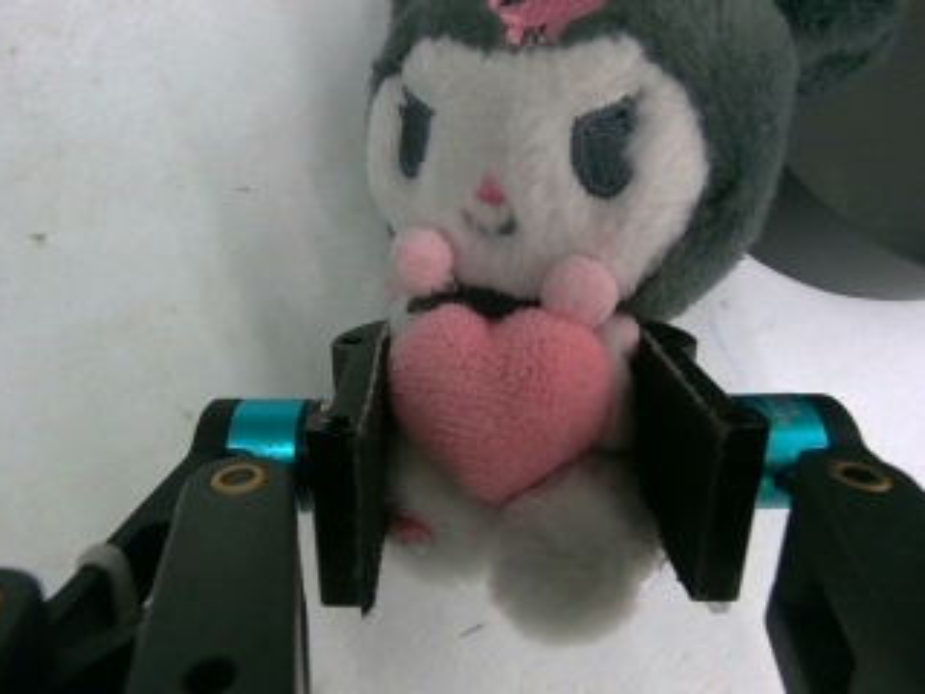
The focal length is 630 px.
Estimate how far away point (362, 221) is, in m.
0.126
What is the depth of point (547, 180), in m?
0.080
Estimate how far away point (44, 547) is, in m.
0.115
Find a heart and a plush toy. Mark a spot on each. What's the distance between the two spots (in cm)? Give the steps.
Heart: at (498, 383), depth: about 7.1 cm
Plush toy: at (579, 120), depth: about 7.8 cm
Gap across the image: about 3.4 cm
Depth gap = 7.8 - 7.1 = 0.7 cm
Distance = sqrt(gap across the image^2 + depth gap^2) = sqrt(3.4^2 + 0.7^2) = 3.5 cm
